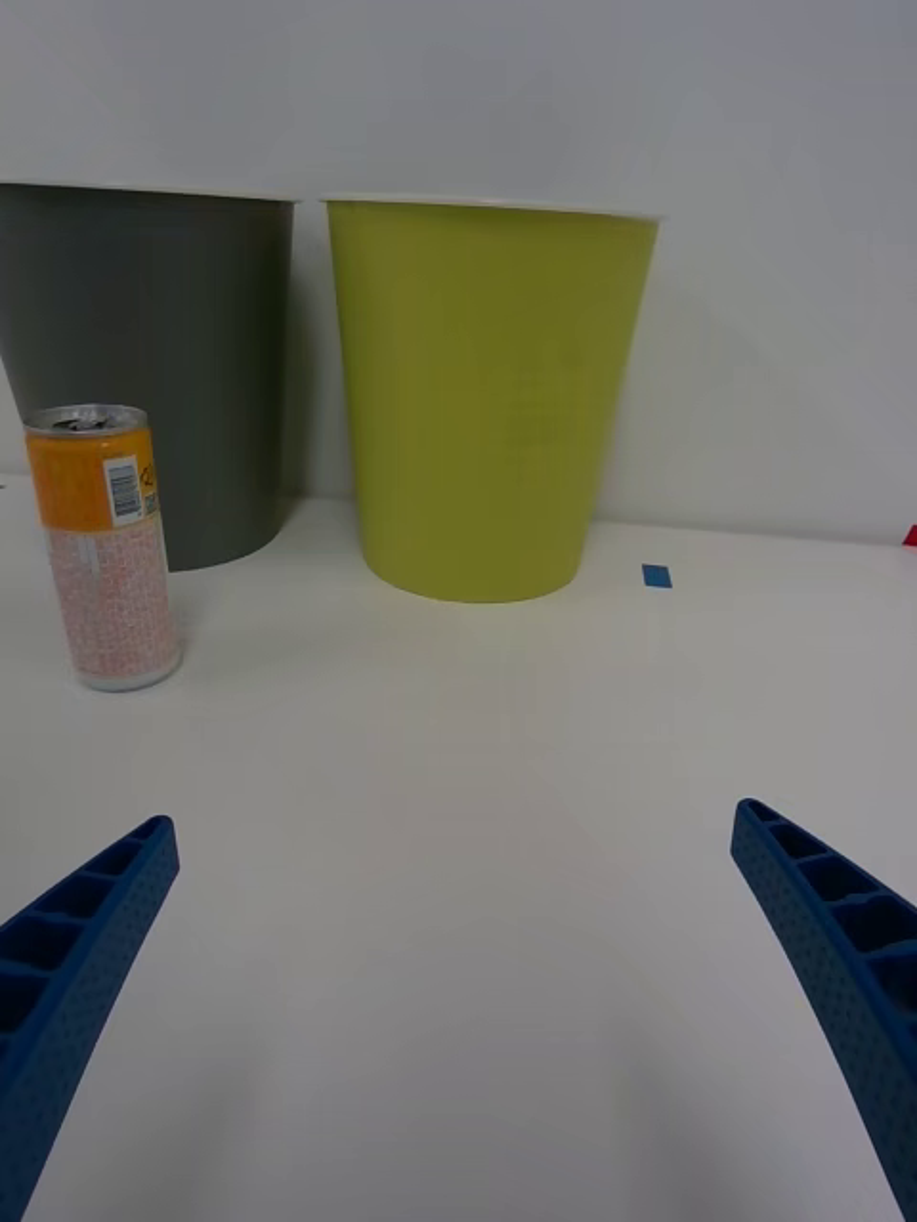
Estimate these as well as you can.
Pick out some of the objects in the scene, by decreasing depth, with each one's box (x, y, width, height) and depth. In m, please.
- dark gray trash bin: [0, 183, 292, 386], 0.423 m
- yellow-green trash bin: [327, 199, 332, 402], 0.401 m
- orange beverage can: [25, 405, 155, 286], 0.327 m

